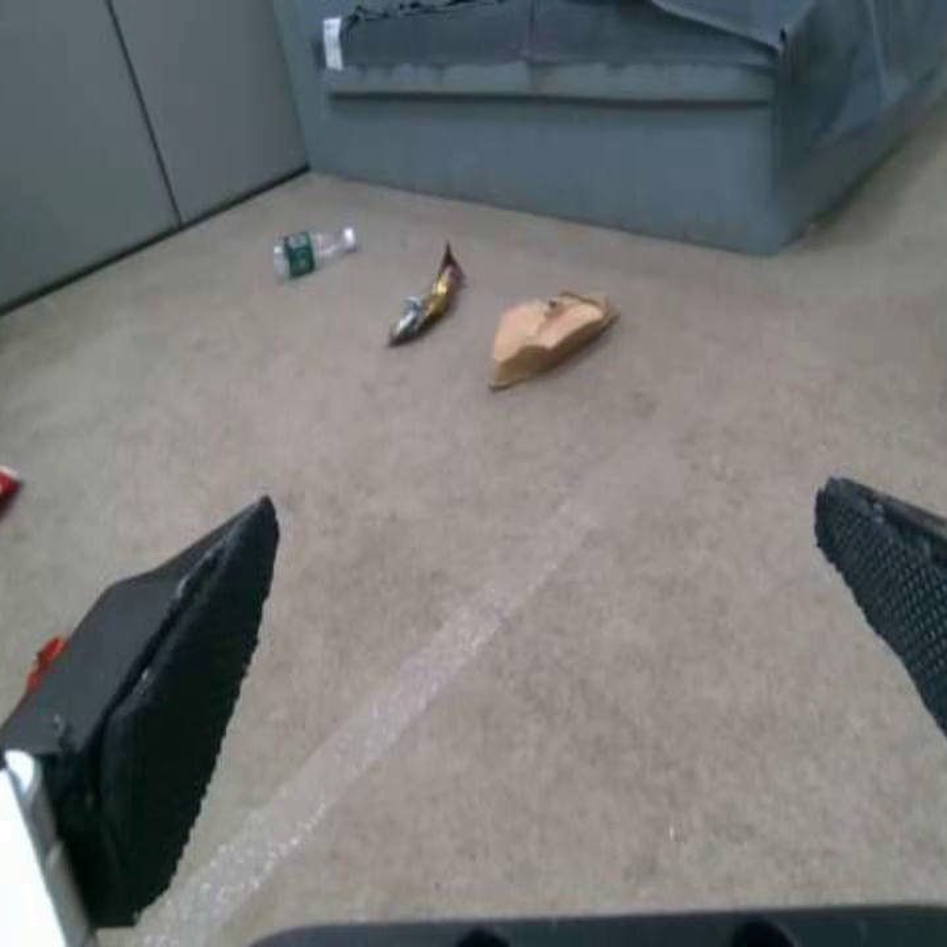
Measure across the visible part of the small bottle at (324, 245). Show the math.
Physical size ≈ 16.1 cm
Edges: (274, 262), (355, 235)
Apparent size = √((355 - 274)² + (262 - 235)²) = 85 px
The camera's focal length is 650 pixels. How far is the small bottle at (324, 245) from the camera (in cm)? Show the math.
Distance = focal length · physical size / apparent size = 650 · 16.1 / 85 = 123.1 cm
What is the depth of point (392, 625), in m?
0.577
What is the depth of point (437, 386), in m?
0.852
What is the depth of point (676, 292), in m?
0.927
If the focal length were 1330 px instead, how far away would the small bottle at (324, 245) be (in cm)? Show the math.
Distance = focal length · physical size / apparent size = 1330 · 16.1 / 85 = 251.9 cm
